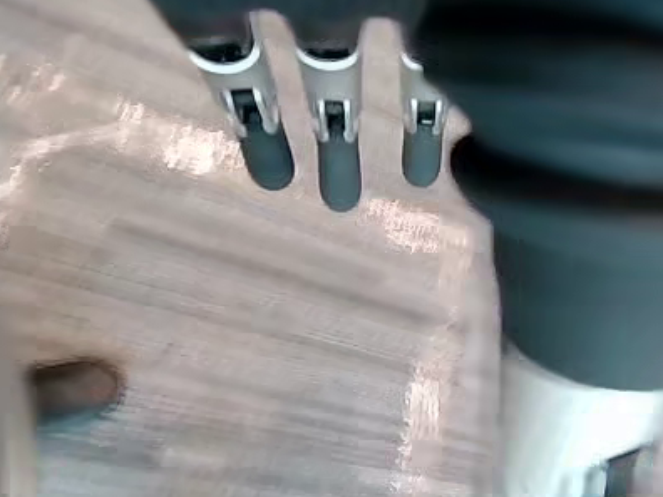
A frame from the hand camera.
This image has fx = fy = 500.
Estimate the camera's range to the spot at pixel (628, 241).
61 mm
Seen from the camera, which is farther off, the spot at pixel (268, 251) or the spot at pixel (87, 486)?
the spot at pixel (268, 251)
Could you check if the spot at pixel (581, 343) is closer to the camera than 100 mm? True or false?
true
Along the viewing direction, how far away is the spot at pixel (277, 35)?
688 mm
